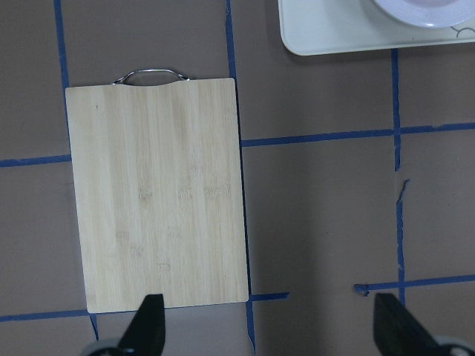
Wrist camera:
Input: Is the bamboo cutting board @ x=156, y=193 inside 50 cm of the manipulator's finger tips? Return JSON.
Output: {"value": true}
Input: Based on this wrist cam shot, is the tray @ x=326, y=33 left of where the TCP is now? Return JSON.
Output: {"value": false}
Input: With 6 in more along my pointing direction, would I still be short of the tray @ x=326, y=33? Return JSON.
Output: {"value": true}
